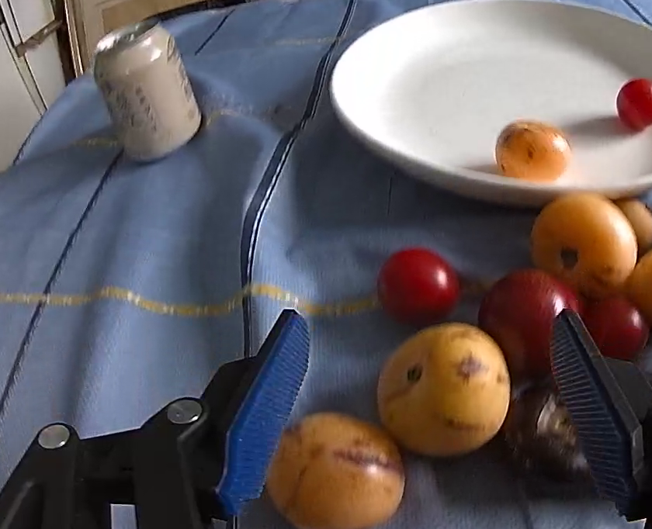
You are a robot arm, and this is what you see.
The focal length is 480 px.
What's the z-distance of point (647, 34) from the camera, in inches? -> Roughly 10.7 inches
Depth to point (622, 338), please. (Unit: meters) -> Roughly 0.150 meters
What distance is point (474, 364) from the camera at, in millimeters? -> Roughly 137 millimeters
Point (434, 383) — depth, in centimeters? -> Roughly 13.7 centimeters
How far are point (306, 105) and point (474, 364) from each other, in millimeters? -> Roughly 257 millimeters
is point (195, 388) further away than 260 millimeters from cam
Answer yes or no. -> No
